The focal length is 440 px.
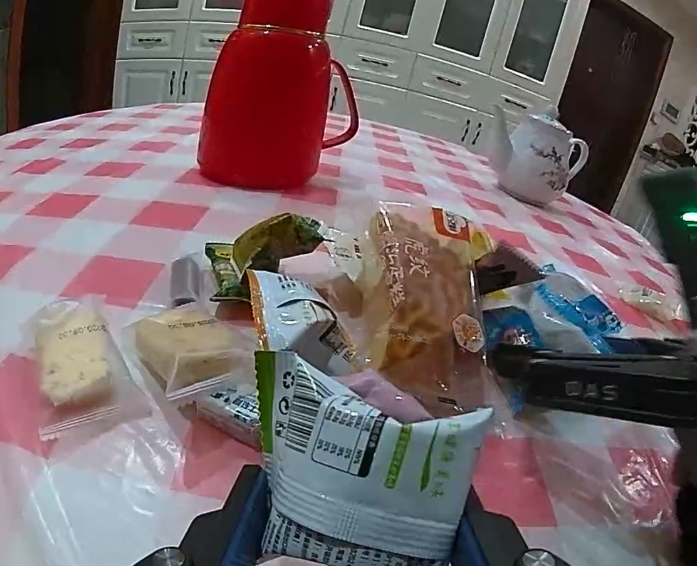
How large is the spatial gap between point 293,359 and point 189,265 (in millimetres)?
189

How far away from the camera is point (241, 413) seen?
0.17 meters

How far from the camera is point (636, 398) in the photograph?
0.487ft

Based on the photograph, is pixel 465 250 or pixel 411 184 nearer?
pixel 465 250

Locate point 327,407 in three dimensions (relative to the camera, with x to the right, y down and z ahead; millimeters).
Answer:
(-5, 27, 94)

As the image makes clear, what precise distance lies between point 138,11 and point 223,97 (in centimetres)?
209.8

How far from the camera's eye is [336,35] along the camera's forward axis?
6.344ft

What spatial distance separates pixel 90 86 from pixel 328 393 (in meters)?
2.50

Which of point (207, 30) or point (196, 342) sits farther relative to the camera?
point (207, 30)

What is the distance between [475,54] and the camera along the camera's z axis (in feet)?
6.48

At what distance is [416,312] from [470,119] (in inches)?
87.60

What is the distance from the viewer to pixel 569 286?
0.35 metres

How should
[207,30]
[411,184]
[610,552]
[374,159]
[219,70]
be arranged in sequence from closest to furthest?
[610,552] < [219,70] < [411,184] < [374,159] < [207,30]

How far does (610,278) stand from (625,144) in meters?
3.41

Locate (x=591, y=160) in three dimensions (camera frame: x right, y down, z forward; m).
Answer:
(1.944, -1.076, 3.093)

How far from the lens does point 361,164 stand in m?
0.61

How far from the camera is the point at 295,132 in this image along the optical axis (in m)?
0.43

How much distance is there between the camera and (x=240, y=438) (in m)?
0.17

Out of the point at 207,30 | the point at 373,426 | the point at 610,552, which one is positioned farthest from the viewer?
the point at 207,30

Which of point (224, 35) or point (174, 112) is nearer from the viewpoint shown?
point (174, 112)

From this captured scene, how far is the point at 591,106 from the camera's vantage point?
287.8 cm

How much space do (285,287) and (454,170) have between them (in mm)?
581

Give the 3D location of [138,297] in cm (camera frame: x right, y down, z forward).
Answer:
(-12.7, 0.5, 24.6)
